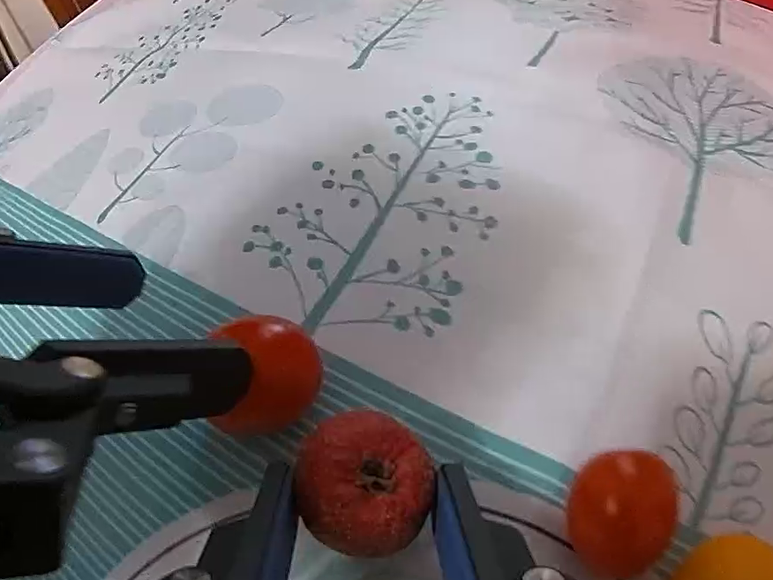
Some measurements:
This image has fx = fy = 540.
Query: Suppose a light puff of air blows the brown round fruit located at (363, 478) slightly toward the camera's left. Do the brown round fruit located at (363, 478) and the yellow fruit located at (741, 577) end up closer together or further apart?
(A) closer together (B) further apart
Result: (B) further apart
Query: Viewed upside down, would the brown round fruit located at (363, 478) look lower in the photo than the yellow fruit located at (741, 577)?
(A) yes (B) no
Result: (A) yes
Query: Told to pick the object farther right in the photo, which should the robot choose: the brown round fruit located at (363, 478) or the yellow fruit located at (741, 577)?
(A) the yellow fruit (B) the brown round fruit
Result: (A) the yellow fruit
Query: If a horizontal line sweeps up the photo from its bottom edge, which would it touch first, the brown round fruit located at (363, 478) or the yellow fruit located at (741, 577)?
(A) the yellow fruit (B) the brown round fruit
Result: (A) the yellow fruit
